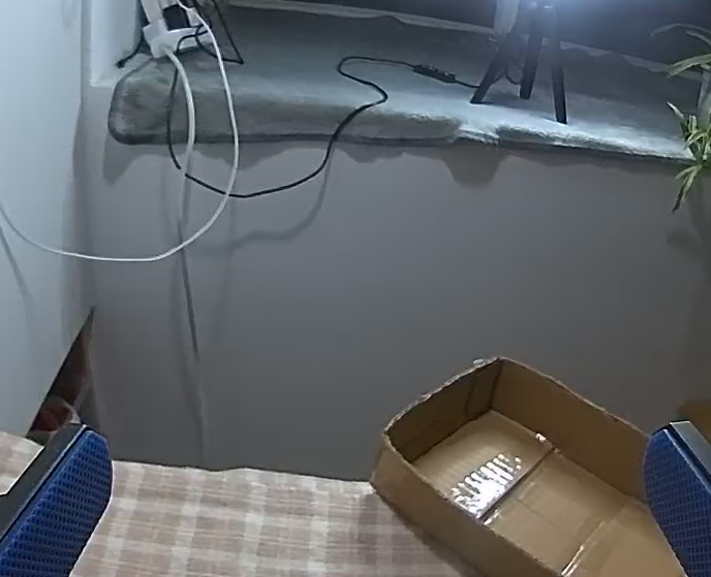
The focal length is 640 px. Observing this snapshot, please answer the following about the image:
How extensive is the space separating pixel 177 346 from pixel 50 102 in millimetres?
409

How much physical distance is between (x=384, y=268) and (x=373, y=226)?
0.06m

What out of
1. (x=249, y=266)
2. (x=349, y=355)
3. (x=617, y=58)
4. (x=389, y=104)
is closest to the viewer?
(x=389, y=104)

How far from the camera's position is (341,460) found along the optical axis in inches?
40.26

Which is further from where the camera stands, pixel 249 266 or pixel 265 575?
pixel 249 266

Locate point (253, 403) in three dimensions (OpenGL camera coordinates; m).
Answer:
(-0.156, -0.176, -0.956)

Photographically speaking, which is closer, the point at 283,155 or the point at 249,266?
the point at 283,155

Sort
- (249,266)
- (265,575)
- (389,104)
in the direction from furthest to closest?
1. (249,266)
2. (389,104)
3. (265,575)

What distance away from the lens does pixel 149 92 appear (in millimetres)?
702

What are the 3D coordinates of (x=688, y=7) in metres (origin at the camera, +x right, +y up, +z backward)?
(0.863, 0.717, -1.366)

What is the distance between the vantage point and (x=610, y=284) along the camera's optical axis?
0.87 metres

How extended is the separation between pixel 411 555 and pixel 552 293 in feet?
1.73

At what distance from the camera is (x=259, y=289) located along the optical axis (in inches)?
33.62

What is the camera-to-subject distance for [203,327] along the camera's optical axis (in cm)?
88.4

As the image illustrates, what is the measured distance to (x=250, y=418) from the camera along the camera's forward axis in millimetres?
972

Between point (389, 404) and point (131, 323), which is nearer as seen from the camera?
point (131, 323)

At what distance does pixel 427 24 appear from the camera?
1.41 metres

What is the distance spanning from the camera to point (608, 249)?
0.83 metres

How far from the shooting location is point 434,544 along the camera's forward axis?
17.67 inches

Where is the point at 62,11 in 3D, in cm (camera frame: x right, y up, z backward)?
(-32.4, 29.6, -59.4)

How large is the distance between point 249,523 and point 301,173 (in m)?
0.45

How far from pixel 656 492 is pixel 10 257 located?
2.027 feet

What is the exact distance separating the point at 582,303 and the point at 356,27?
725 millimetres
